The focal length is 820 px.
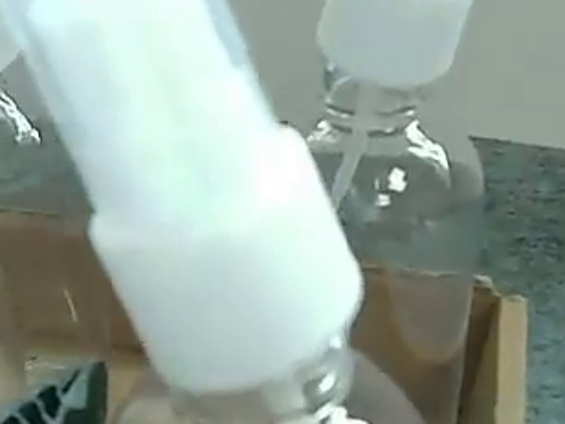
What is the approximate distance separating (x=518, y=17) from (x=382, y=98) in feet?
0.67

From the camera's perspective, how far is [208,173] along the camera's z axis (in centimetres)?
8.4

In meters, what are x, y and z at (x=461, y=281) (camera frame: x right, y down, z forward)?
(0.035, 0.014, 0.170)

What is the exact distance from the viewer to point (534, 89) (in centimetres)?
33.7

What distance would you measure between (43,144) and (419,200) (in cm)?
7.8

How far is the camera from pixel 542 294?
0.27 metres

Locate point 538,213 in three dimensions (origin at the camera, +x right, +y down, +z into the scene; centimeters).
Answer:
(9.0, 0.1, 30.5)

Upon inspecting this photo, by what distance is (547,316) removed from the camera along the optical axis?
0.846 feet

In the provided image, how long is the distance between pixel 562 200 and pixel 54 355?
189 millimetres

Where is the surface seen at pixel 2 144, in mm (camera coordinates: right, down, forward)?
(-57, -14, 165)

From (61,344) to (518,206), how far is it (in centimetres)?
17.2

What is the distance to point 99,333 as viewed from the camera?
0.758ft

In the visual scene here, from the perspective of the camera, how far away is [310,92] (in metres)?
0.36

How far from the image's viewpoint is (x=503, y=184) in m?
0.32

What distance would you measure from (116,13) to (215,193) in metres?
0.02

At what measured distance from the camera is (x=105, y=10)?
0.08 m

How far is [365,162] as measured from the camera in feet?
0.50

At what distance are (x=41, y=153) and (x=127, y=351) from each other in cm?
8.2
